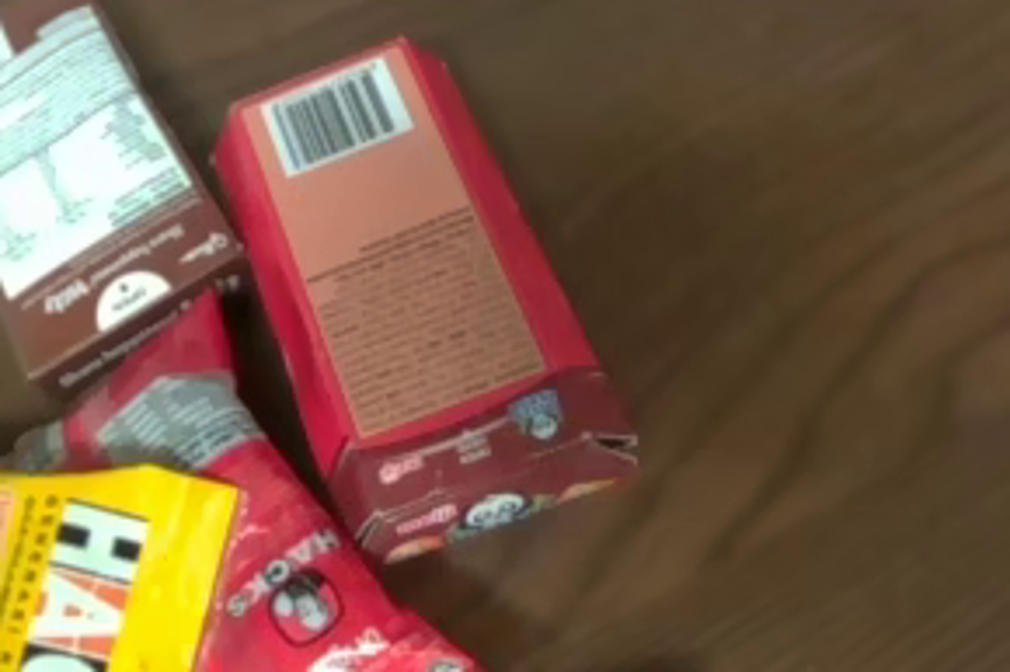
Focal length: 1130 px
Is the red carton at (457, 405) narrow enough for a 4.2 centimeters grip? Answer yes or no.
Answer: No.
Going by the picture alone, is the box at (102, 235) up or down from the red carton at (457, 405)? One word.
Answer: up
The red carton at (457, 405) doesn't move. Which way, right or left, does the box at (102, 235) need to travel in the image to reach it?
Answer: right
